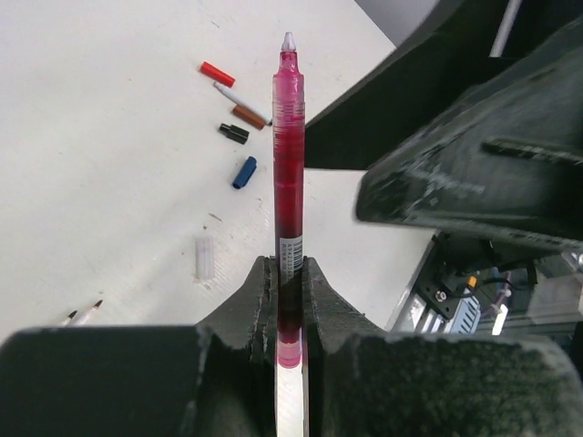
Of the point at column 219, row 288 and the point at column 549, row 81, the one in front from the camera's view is the point at column 549, row 81.
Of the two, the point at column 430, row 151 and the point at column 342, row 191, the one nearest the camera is the point at column 430, row 151.
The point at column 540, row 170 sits 3.8 in from the camera.
